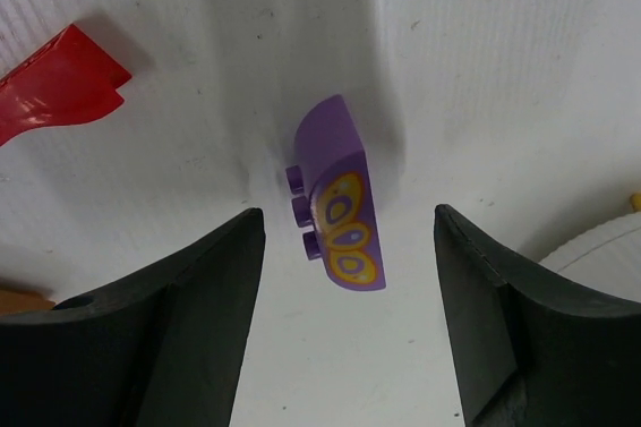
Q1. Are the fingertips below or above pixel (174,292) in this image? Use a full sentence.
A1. In the image, the fingertips are above pixel (174,292).

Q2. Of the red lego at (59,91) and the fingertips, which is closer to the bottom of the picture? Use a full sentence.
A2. The fingertips are nearer the bottom of the picture than the red lego at (59,91).

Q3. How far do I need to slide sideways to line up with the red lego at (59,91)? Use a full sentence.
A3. The lateral move that lines the hand up with the red lego at (59,91) is 68 mm left.

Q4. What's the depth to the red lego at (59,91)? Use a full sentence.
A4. Relative to the camera, the red lego at (59,91) sits at a depth of 106 mm.

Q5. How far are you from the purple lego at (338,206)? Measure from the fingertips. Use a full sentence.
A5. Right now, the purple lego at (338,206) is 19 mm from the gripper tips.

